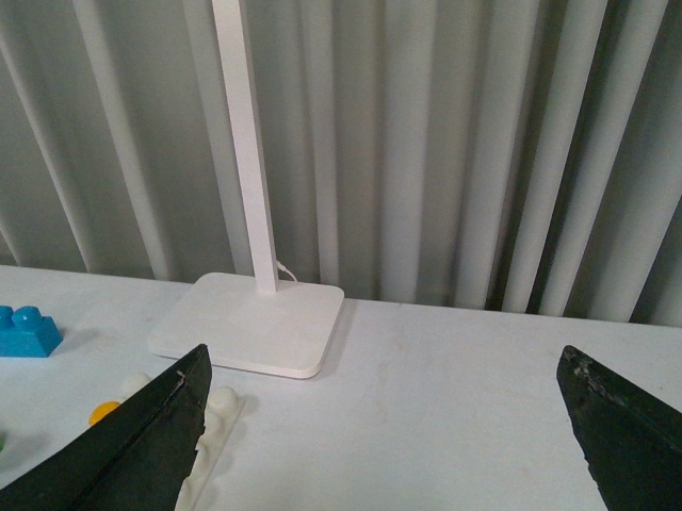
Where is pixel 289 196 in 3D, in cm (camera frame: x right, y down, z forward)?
(-7.2, -8.9, 59.0)

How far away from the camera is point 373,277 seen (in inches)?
24.66

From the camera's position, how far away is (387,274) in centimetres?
60.2

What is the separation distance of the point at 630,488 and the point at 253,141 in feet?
1.44

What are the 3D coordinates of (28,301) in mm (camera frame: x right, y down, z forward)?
(-432, 57, 579)

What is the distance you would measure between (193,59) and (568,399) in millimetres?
562

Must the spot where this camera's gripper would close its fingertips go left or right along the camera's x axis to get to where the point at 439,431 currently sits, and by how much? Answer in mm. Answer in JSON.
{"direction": "right", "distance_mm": 84}

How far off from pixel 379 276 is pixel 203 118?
32.5 centimetres

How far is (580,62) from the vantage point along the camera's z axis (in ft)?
1.36

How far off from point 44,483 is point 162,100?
0.59 meters

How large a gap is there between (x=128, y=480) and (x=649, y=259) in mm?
583

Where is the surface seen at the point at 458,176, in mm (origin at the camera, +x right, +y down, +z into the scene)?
(150, -108, 543)

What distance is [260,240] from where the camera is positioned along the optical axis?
20.34 inches

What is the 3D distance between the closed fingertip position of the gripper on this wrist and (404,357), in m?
0.39

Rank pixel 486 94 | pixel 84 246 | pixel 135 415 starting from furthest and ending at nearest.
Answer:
pixel 84 246, pixel 486 94, pixel 135 415

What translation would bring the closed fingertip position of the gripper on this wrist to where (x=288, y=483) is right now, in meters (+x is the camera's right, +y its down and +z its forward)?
(-0.052, 0.164, 0.251)

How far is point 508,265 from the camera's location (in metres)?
0.59

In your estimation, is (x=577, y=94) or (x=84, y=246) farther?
(x=84, y=246)

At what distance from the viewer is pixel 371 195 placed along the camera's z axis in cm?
56.3

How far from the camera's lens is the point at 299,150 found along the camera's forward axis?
21.90 inches

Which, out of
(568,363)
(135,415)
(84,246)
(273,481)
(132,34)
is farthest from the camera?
(84,246)

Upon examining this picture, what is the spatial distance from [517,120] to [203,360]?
0.47 metres

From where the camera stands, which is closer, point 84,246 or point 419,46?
point 419,46

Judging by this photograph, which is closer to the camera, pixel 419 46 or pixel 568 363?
pixel 568 363

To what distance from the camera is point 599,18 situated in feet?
1.29

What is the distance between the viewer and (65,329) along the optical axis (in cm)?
52.5

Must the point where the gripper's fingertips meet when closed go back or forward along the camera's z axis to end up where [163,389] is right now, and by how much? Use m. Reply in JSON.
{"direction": "back", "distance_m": 0.019}
